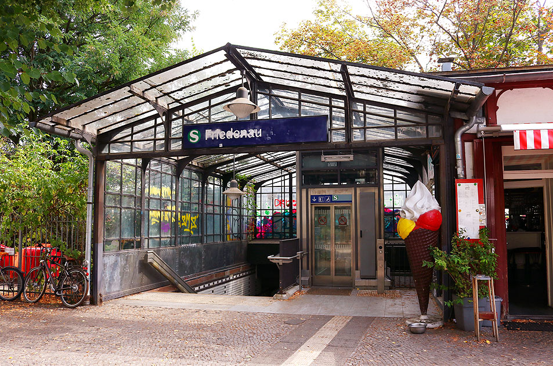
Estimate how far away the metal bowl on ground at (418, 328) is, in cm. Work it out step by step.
Edge pixels: (408, 327), (426, 327)
True size ≈ 25.9 cm
Apparent size = 426 − 408 = 18 px
Focal length ≈ 470 px
Distance = focal length × true size ÷ apparent size = 470 × 25.9 ÷ 18 = 676.3 cm
